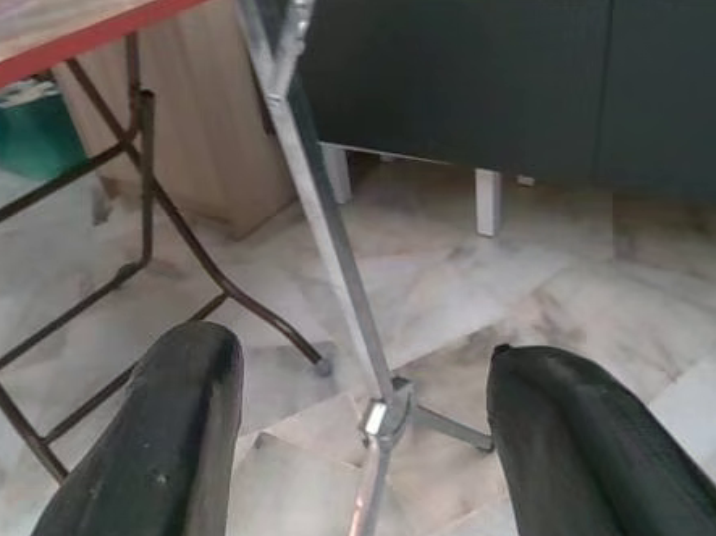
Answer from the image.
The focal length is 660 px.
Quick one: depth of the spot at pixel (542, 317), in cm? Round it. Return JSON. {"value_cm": 125}
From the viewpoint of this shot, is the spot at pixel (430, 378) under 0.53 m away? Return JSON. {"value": false}
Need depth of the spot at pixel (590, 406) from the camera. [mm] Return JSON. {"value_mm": 78}
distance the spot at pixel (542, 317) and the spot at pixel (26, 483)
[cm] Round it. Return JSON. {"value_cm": 97}
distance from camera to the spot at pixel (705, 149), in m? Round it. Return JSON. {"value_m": 1.04}
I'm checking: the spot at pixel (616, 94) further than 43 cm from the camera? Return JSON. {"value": true}
